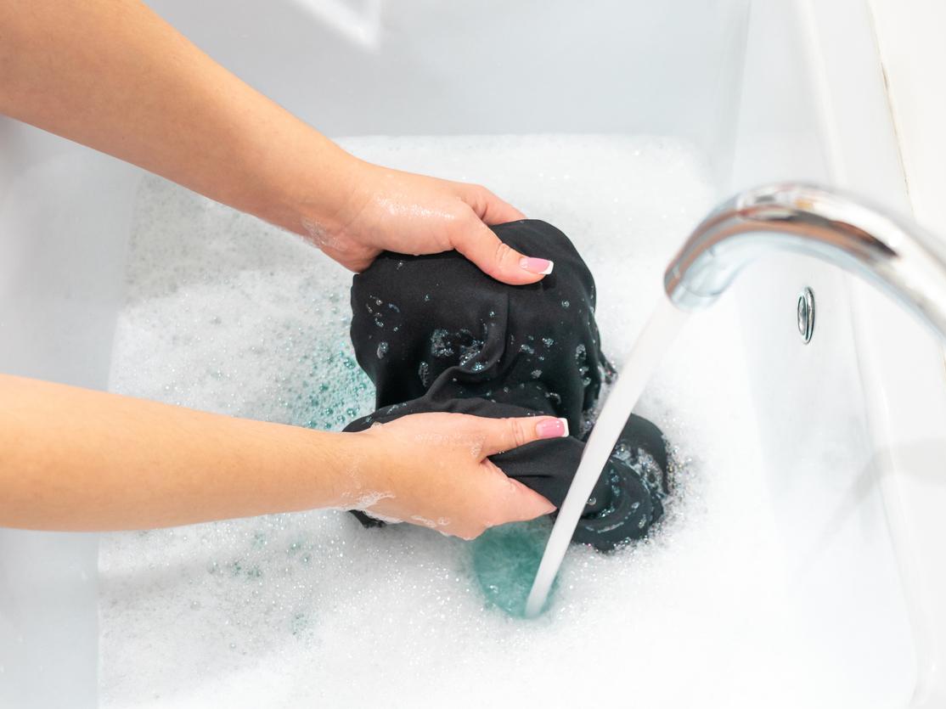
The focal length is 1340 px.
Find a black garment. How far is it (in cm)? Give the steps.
Position in the image: (508, 369)
Endpoints: (377, 257), (661, 500)
Size in pixels = sqrt((661 - 377)^2 + (500 - 257)^2) = 374 px
Actual size ≈ 26.0 cm
Depth = focal length * actual size / size in pixels = 1340 * 26.0 / 374 = 93.2 cm
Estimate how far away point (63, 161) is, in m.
1.014
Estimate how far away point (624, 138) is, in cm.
120.3
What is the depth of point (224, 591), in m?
0.993
